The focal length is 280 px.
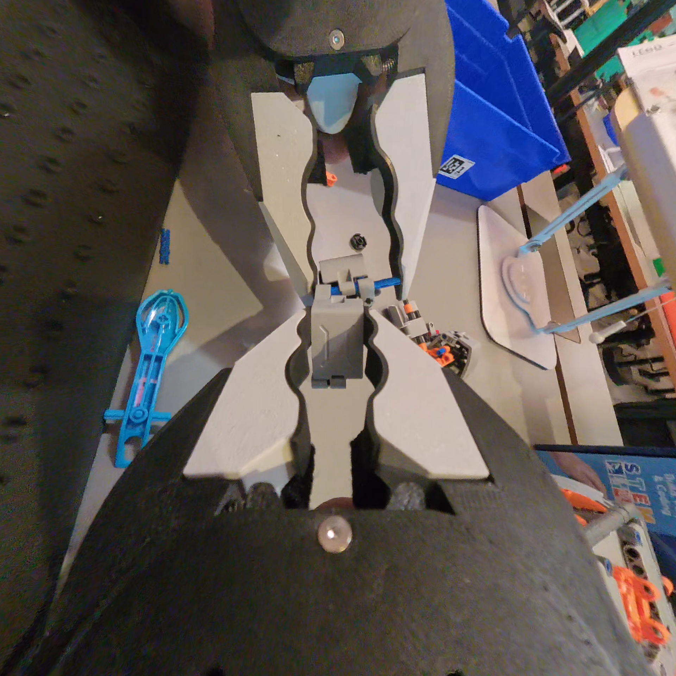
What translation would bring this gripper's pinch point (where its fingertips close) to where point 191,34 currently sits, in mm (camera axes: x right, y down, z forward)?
(-112, -216, 63)

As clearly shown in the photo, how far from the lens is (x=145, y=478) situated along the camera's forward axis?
6.1cm

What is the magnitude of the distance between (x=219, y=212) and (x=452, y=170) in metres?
0.300

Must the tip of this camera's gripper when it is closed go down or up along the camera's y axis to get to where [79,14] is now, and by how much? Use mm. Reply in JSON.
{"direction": "up", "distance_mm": 184}

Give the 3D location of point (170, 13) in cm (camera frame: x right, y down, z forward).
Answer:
(-12.1, -23.5, 20.6)

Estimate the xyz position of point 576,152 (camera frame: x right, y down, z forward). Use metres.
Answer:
(1.539, -1.198, 1.833)

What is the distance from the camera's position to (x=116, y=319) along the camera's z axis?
14.9 cm

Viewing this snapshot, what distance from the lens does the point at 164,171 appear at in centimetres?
18.5

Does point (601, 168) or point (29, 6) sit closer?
point (29, 6)

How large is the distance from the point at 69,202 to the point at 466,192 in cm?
44.4

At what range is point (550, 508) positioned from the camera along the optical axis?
0.057m

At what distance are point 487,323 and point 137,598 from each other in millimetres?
380

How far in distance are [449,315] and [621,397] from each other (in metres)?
3.337

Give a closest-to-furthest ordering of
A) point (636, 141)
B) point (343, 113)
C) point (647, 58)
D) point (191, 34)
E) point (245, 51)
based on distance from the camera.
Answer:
point (245, 51) < point (343, 113) < point (191, 34) < point (636, 141) < point (647, 58)

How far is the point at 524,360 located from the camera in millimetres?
377

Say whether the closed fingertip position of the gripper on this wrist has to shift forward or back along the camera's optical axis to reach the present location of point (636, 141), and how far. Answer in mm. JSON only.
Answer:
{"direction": "forward", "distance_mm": 135}

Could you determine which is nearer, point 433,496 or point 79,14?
point 433,496

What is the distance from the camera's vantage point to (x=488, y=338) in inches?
13.68

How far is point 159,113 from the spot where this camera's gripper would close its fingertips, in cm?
18.1

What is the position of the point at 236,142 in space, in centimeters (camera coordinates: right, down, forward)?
(-4.4, -8.5, 12.3)

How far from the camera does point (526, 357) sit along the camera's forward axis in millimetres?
374

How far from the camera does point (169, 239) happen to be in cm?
18.6

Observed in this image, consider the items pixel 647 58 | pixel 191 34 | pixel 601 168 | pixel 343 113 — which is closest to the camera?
pixel 343 113

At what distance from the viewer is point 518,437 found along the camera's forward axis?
72 millimetres

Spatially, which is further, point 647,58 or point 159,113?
point 647,58

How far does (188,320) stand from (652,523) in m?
0.402

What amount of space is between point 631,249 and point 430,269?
1.678 metres
